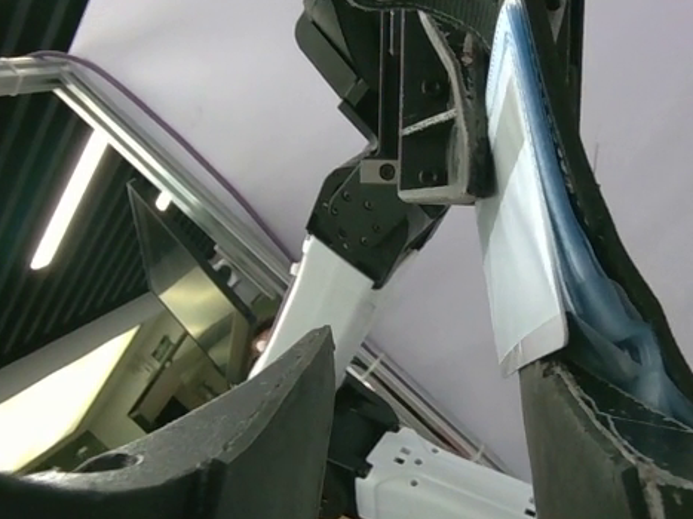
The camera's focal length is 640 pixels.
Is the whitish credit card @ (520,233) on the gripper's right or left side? Right.
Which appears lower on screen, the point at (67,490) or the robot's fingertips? The point at (67,490).
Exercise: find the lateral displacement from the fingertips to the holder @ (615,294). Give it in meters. Right 0.031 meters.
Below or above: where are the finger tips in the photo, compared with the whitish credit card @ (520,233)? Below.
